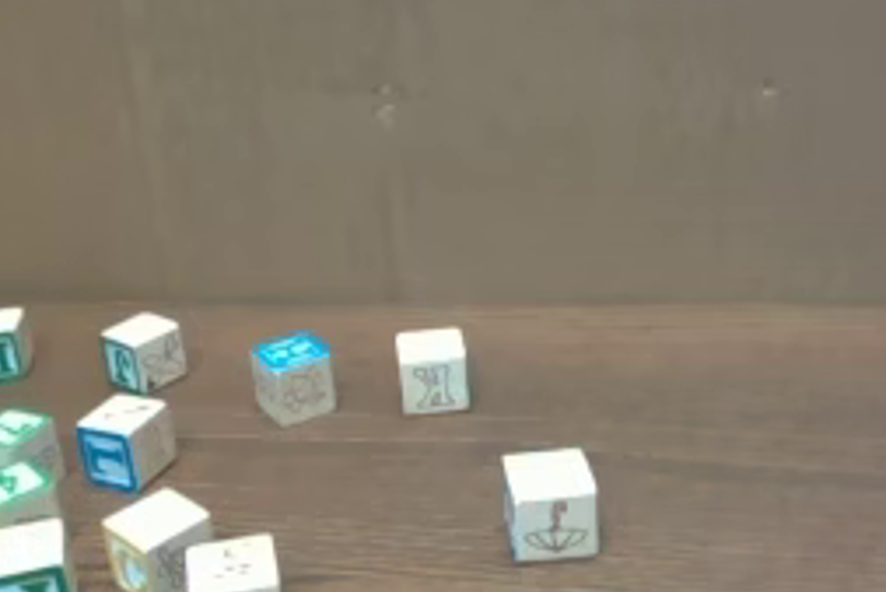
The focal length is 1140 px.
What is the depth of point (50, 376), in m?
0.612
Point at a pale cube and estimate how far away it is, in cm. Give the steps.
Pixel: (544, 478)
Edges: (551, 453), (551, 558)
Apparent span = 558 − 453 = 105 px
Actual span ≈ 3.8 cm
Depth = focal length × actual span ÷ apparent span = 1140 × 3.8 ÷ 105 = 41.3 cm
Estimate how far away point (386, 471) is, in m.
0.485
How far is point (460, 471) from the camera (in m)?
0.478
